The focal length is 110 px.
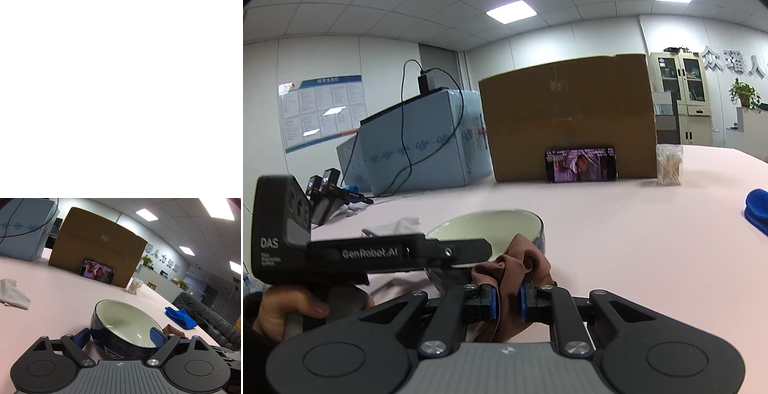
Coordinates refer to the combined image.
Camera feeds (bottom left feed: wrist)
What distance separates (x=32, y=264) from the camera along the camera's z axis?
32.8cm

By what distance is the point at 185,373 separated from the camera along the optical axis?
0.151 ft

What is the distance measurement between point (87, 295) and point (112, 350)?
228mm

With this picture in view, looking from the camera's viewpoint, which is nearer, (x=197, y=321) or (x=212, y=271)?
(x=197, y=321)

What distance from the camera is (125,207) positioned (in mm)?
2739

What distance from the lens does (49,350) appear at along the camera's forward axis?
0.211 feet

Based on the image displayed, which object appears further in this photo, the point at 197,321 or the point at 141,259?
the point at 141,259

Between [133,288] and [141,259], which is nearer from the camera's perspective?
[133,288]

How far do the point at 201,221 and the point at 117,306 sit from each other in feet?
9.944

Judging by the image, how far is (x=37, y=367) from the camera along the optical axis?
0.045 metres

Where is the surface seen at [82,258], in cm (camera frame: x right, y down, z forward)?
(-17.3, -19.7, 45.8)

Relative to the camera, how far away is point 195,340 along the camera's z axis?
78 millimetres

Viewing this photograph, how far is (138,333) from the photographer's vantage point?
0.191 m

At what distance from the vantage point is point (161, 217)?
252.2cm

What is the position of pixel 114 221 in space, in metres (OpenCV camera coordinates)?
(-0.246, -3.004, 3.423)

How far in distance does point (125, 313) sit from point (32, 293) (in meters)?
0.207

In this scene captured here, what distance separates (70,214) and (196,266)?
6619 mm
